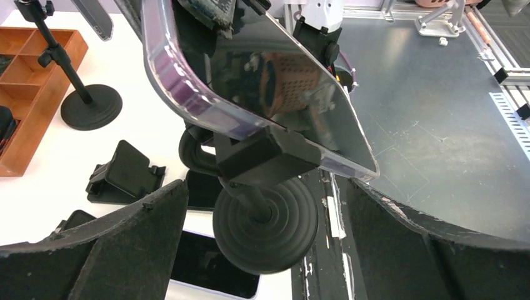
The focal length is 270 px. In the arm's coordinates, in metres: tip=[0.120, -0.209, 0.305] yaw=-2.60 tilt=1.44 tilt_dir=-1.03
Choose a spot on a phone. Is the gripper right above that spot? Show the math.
Phone: pixel (203, 271)
Spot straight below the gripper: (264, 269)
Error right in the image ≈ -0.089 m
Error up in the image ≈ -0.004 m
Image right, in the arm's axes = (cos(yaw), sin(yaw)) = (cos(-2.60), sin(-2.60)) = (-0.857, -0.516)
Image up, in the arm's axes = (-sin(yaw), cos(yaw)) = (0.516, -0.857)
Move = error right × image right + error up × image up = -0.089 × (-0.857, -0.516) + (-0.004) × (0.516, -0.857) = (0.074, 0.049) m
Goal = tip + move = (0.120, -0.209) + (0.074, 0.049) = (0.194, -0.160) m
Distance to move = √(0.074² + 0.049²) = 0.089 m
Lined up (within 0.02 m)? 0.089 ≥ 0.02, so no
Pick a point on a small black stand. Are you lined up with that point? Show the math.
Small black stand: pixel (124, 179)
Spot straight below the gripper: (264, 269)
Error right in the image ≈ -0.205 m
Error up in the image ≈ 0.111 m
Image right, in the arm's axes = (cos(yaw), sin(yaw)) = (cos(-2.60), sin(-2.60)) = (-0.857, -0.516)
Image up, in the arm's axes = (-sin(yaw), cos(yaw)) = (0.516, -0.857)
Move = error right × image right + error up × image up = -0.205 × (-0.857, -0.516) + 0.111 × (0.516, -0.857) = (0.233, 0.011) m
Goal = tip + move = (0.120, -0.209) + (0.233, 0.011) = (0.353, -0.198) m
Distance to move = √(0.233² + 0.011²) = 0.233 m
Lined up (within 0.02 m)? 0.233 ≥ 0.02, so no
